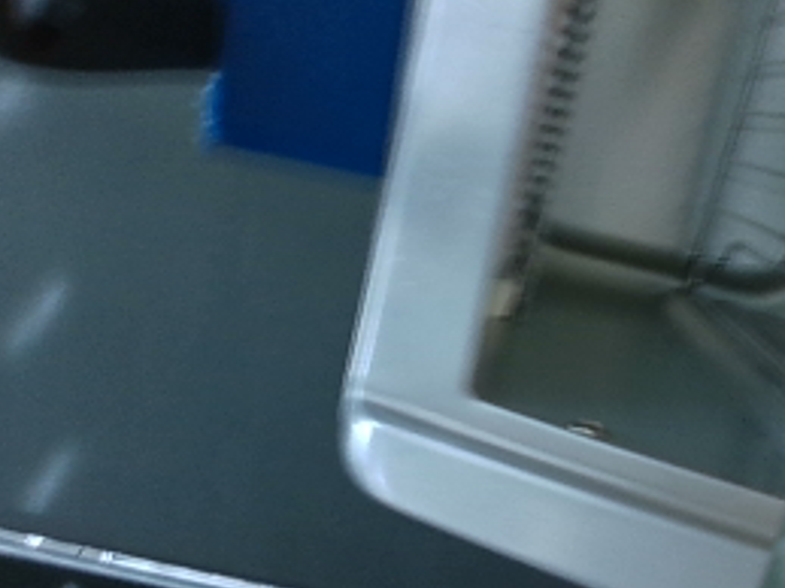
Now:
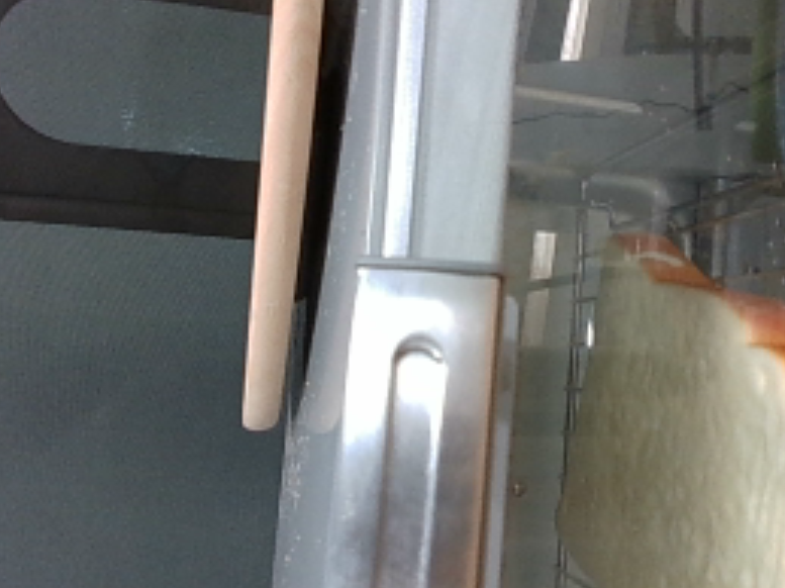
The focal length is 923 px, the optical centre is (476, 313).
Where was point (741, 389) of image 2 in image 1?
out of view
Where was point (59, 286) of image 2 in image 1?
out of view
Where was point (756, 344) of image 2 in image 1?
out of view
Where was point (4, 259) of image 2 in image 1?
out of view
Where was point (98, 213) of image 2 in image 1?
out of view
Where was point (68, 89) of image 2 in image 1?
out of view
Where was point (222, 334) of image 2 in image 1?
out of view
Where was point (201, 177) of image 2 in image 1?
out of view
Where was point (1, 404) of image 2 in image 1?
out of view
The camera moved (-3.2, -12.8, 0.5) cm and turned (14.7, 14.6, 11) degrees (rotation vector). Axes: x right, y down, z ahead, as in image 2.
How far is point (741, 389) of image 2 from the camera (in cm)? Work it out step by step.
Same point in image 1: out of view, so can't triangulate
Depth: about 21.6 cm
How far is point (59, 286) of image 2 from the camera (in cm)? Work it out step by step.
Same point in image 1: out of view, so can't triangulate
Depth: about 45.6 cm
